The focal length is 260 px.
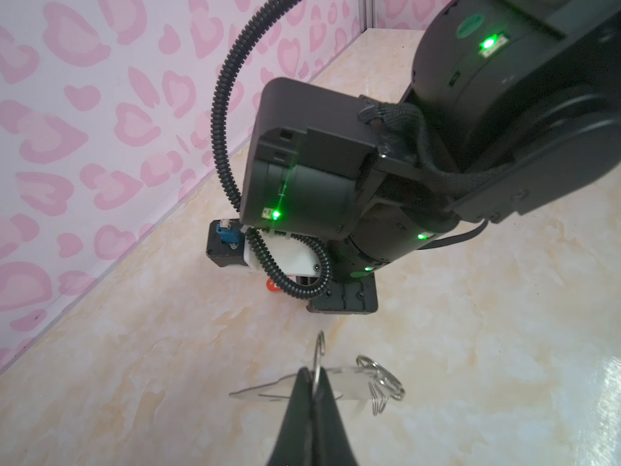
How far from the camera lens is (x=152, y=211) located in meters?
0.468

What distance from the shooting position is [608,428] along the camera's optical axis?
0.205 meters

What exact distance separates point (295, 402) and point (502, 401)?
246mm

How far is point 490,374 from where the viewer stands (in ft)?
0.784

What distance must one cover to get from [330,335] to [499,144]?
0.783 feet

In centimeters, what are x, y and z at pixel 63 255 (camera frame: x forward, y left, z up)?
(39.0, 37.2, -3.2)

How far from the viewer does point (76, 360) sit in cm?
34.2

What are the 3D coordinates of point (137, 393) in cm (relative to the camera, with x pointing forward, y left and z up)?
(30.0, 20.0, -17.4)

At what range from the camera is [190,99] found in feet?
1.480

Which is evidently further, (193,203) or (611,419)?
(193,203)

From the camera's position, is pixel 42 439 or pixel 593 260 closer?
pixel 593 260

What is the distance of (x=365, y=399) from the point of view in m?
0.249

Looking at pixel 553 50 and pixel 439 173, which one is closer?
pixel 553 50

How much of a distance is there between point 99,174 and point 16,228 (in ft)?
0.375

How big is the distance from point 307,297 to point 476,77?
0.509 feet

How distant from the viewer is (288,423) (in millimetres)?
68

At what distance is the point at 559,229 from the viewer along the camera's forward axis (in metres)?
0.297

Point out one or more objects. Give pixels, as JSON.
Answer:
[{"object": "keyring", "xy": [346, 383]}]
